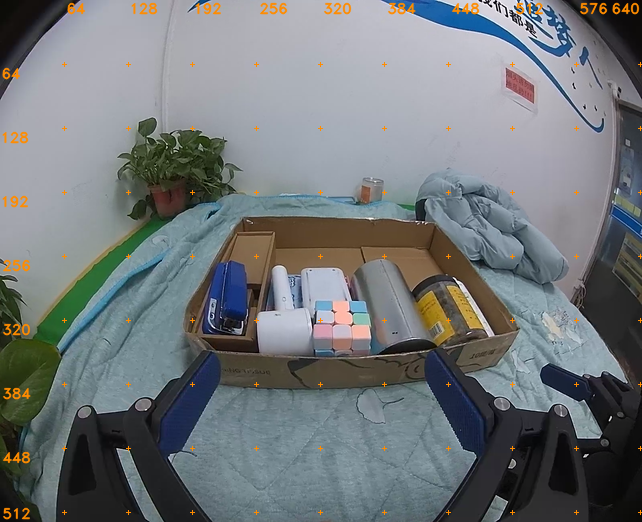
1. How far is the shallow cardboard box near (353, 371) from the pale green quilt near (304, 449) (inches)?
4.1 in.
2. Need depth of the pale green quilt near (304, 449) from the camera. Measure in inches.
8.5 in.
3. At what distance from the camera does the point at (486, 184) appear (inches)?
20.7 in.
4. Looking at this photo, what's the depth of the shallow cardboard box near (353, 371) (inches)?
10.1 in.
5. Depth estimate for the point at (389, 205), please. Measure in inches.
34.3 in.
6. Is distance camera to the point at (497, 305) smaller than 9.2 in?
Nope.
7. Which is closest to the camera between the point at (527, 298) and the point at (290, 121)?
The point at (527, 298).
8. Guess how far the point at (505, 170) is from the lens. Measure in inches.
35.2 in.
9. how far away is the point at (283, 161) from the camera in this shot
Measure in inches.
35.2 in.
